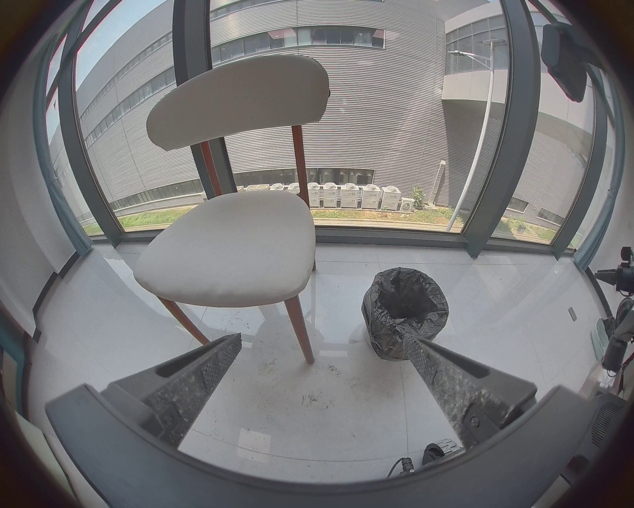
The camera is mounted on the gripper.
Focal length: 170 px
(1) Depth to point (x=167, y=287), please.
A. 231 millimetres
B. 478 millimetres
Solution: A
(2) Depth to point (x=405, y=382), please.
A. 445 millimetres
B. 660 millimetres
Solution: A
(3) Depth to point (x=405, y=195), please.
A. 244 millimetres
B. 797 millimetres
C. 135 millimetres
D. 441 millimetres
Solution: B
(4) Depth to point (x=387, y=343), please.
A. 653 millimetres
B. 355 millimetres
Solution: B
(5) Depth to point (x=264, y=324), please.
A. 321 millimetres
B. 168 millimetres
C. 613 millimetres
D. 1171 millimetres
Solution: C
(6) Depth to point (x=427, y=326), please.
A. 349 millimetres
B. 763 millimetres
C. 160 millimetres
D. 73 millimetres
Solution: A
